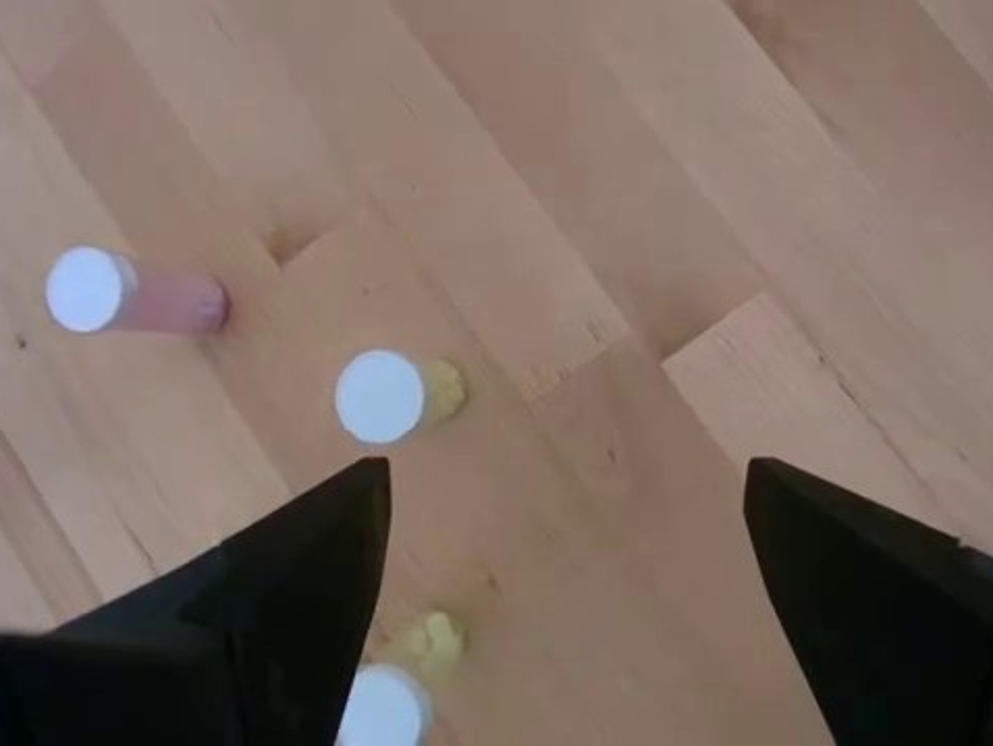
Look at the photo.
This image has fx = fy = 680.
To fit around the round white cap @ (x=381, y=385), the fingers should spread 0.026 metres.
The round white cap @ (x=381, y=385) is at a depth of 0.190 metres.
